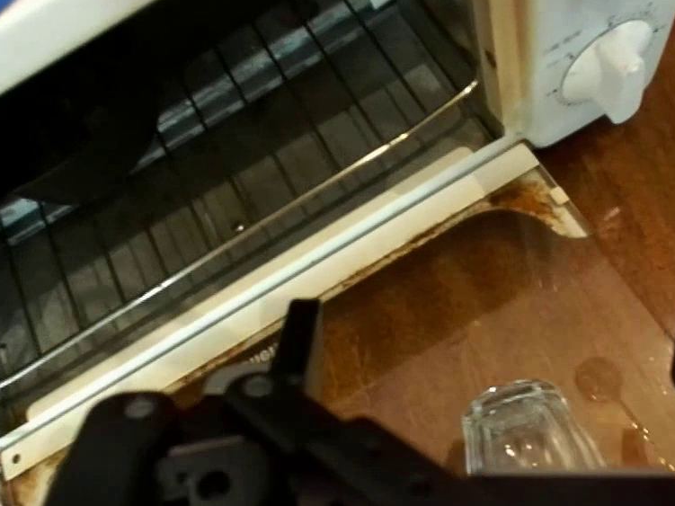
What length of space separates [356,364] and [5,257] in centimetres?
18.6

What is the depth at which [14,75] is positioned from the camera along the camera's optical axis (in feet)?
0.504

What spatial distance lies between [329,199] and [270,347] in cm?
7.3

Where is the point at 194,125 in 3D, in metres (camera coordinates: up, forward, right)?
(0.064, 0.337, -0.072)

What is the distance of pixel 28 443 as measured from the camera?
0.988ft

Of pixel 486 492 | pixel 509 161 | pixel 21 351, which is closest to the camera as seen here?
pixel 486 492

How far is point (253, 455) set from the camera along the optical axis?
0.108 m

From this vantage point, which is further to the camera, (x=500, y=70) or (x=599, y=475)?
(x=500, y=70)

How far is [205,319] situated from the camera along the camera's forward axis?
0.294 metres

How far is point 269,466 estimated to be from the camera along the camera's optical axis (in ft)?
0.348

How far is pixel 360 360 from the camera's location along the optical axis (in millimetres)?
304

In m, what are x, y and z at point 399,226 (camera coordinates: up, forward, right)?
(0.012, 0.290, 0.028)

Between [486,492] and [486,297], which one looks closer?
[486,492]

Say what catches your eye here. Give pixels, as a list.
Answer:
- glass cup (529, 430)
- wire rack (350, 168)

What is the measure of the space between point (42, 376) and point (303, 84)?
0.185 meters

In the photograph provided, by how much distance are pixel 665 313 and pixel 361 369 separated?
0.438ft

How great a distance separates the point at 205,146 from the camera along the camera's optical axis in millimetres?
337

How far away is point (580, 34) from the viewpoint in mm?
227
